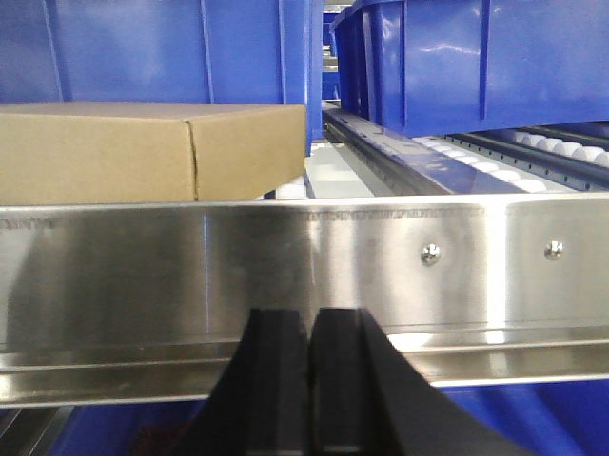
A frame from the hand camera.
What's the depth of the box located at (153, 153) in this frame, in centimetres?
22.6

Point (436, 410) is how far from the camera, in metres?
0.071

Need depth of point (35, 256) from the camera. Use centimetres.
19.7

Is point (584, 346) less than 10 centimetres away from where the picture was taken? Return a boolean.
False

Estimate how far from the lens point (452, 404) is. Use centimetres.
7.4

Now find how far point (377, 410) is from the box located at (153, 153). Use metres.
0.182

